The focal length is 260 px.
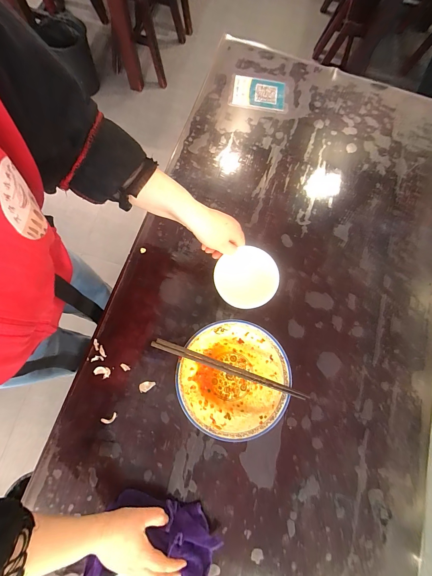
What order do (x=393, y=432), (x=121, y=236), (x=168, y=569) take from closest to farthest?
(x=168, y=569), (x=393, y=432), (x=121, y=236)

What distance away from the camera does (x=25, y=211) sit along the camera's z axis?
0.207m

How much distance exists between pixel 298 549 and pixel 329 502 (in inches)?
3.46

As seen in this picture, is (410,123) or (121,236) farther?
(121,236)

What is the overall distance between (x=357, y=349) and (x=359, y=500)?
266 millimetres

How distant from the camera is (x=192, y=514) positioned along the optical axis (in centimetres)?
42.6

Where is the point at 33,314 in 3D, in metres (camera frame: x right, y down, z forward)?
(-0.175, 0.025, 0.246)

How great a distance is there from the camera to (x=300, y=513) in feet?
1.458

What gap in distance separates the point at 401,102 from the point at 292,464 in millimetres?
895

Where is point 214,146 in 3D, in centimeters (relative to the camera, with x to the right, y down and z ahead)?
(-0.4, -34.2, 61.5)

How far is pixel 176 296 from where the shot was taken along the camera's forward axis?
0.527 metres

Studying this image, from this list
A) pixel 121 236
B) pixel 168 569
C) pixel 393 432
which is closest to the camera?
pixel 168 569

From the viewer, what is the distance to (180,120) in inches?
60.00

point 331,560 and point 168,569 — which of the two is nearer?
point 168,569

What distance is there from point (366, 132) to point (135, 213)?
38.46 inches

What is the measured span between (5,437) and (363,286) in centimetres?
146.7

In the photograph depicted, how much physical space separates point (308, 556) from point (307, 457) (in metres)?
0.144

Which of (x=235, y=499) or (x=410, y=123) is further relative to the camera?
(x=410, y=123)

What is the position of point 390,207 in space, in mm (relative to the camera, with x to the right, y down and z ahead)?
(404, -187, 589)

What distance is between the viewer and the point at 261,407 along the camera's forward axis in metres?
0.466

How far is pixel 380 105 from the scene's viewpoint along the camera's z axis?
2.180ft

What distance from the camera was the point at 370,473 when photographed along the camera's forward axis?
0.475 m

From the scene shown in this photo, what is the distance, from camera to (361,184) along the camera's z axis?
60.4cm
